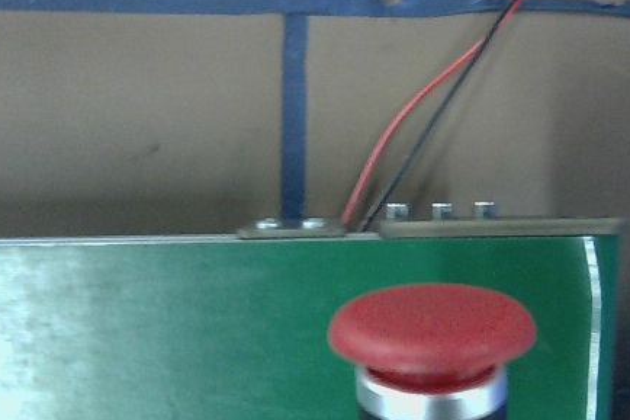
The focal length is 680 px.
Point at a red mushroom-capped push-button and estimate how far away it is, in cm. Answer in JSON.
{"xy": [428, 337], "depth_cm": 13.0}
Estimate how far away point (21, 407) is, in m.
0.214
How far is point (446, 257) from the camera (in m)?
0.215
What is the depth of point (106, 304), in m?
0.211
